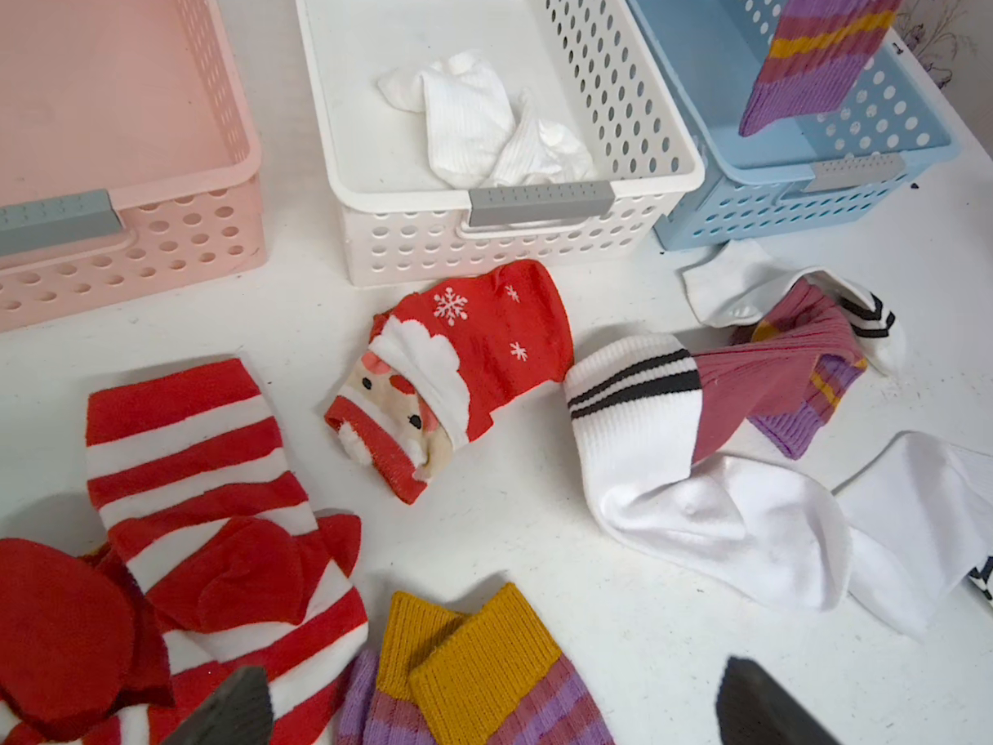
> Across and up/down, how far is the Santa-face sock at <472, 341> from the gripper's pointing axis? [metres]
left 0.015 metres and down 0.037 metres
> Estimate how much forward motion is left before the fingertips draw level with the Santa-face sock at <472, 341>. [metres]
approx. 0.232 metres
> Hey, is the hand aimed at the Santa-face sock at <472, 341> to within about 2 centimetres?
no
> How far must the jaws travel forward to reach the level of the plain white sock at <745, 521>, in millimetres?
approx. 166 millimetres
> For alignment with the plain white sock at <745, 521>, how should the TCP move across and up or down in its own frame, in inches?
right 5.2 inches and down 4.2 inches
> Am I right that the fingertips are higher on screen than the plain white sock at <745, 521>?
no
